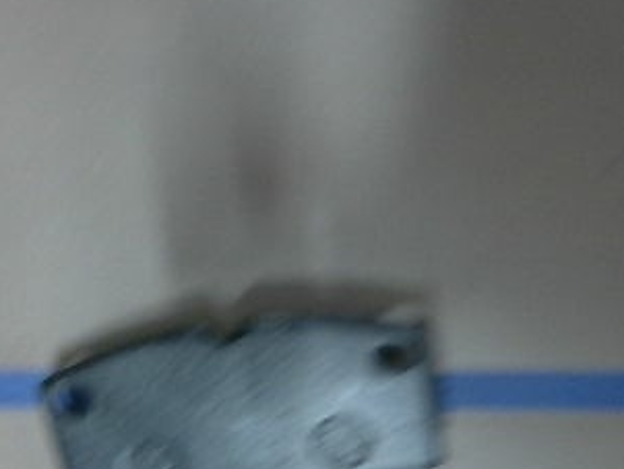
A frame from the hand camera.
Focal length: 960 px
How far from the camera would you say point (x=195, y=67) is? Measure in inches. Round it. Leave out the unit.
8
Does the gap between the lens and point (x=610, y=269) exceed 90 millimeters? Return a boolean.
True
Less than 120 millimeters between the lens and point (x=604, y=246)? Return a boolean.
False
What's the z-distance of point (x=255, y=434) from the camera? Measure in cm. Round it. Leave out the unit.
22
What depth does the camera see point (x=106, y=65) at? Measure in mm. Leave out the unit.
203
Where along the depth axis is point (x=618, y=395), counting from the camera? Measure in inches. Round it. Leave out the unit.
8
